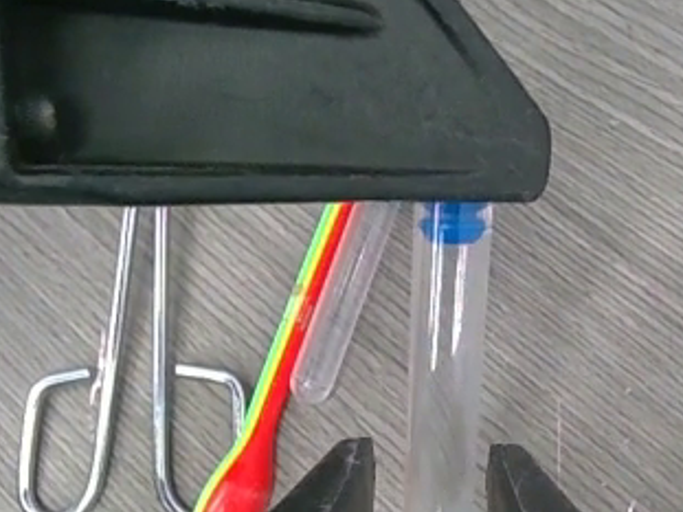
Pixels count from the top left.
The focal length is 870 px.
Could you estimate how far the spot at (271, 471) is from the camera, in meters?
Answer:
Somewhere near 0.248 meters.
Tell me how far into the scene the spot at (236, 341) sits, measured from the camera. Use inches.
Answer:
It's 10.5 inches away.
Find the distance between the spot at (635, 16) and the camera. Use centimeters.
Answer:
About 26.0 centimeters.
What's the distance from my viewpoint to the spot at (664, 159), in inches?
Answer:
The spot at (664, 159) sits about 9.6 inches away.
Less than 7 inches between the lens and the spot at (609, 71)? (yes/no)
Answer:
no
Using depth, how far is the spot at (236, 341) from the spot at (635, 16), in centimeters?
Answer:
roughly 15.5 centimeters
